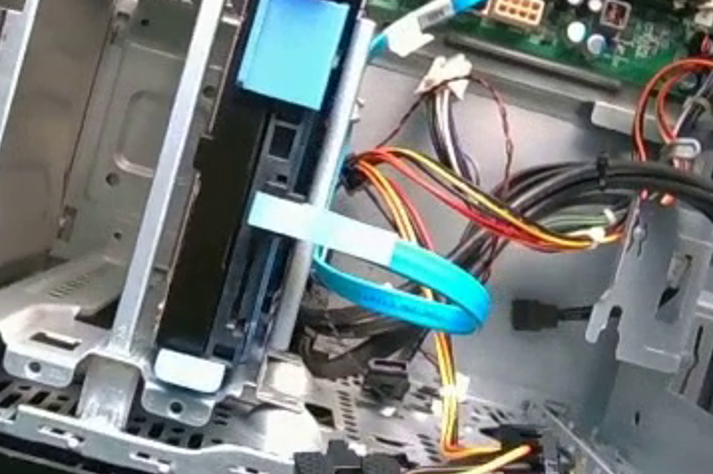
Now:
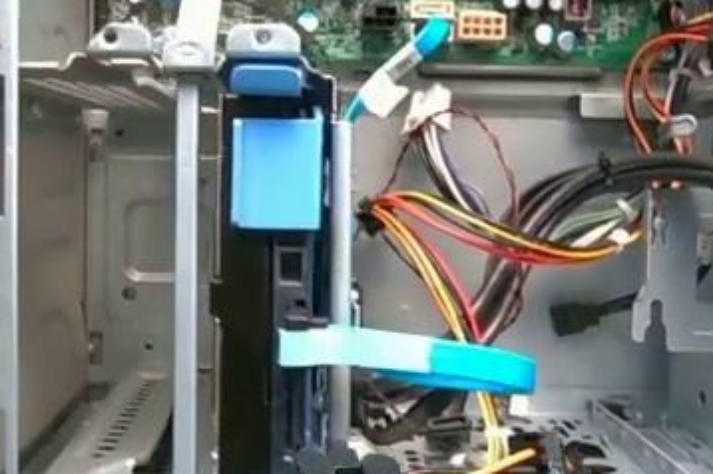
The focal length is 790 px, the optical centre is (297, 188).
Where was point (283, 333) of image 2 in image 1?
[259, 195]
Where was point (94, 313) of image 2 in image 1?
[74, 188]
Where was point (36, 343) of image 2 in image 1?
[14, 183]
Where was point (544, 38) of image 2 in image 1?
[575, 36]
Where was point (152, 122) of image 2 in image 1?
[178, 16]
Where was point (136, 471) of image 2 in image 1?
[79, 318]
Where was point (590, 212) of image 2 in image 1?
[575, 215]
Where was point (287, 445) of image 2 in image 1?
[233, 314]
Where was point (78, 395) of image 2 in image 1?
[39, 255]
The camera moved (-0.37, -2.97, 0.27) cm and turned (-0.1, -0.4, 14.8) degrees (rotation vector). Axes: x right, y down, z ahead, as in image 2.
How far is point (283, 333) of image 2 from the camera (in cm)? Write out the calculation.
Same point in image 1: (259, 195)
Lens distortion: small
Corrected for the turn = (259, 195) rotated by (0.1, 0.4, -14.8) degrees = (267, 202)
Shift in y = 202 − 333 = -131 px
Pixels from centre = 202 − 188 = 14 px
Depth = (focal length × move down − pixels from centre × move ahead) ÷ shift = (790 × (-2.97) − 14 × 0.27) ÷ (-131) = (-2346.3 − 3.78) ÷ (-131) = -2350.08 ÷ (-131) = 17.9 cm
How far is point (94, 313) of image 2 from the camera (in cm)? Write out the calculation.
Same point in image 1: (74, 188)
Lens distortion: small
Corrected for the turn = (74, 188) rotated by (0.1, 0.4, -14.8) degrees = (87, 243)
Shift in y = 243 − 313 = -70 px
Pixels from centre = 243 − 188 = 55 px
Depth = (focal length × move down − pixels from centre × move ahead) ÷ shift = (790 × (-2.97) − 55 × 0.27) ÷ (-70) = (-2346.3 − 14.85) ÷ (-70) = -2361.15 ÷ (-70) = 33.7 cm
